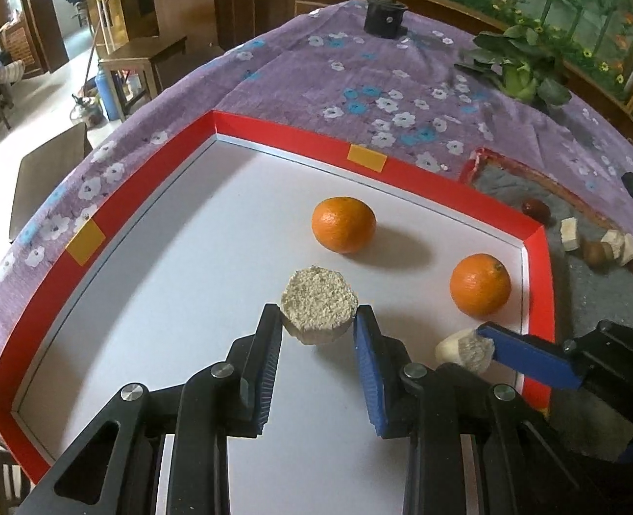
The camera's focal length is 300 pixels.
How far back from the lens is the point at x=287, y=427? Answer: I'd estimate 11.8 cm.
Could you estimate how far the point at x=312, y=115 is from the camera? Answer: About 25.0 cm.
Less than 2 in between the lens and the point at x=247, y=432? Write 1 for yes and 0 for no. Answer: 0
